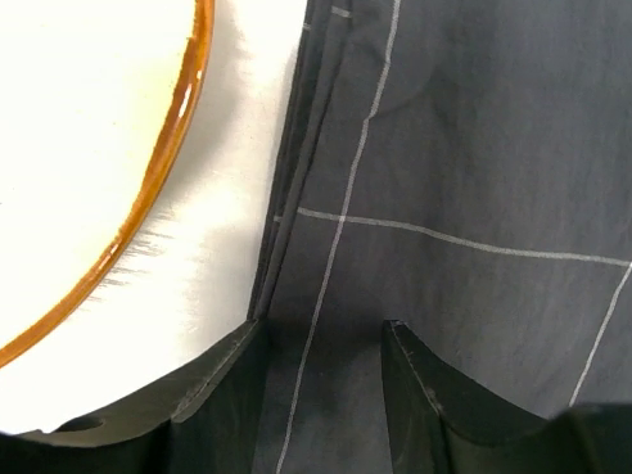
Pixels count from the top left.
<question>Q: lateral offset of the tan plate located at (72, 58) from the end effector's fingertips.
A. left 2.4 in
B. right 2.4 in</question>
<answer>A.</answer>
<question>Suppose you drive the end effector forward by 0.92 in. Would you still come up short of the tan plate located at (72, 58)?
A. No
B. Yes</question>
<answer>B.</answer>
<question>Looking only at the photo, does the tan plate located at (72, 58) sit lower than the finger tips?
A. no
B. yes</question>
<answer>A.</answer>
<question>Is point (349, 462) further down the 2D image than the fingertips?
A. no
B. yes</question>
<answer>B.</answer>
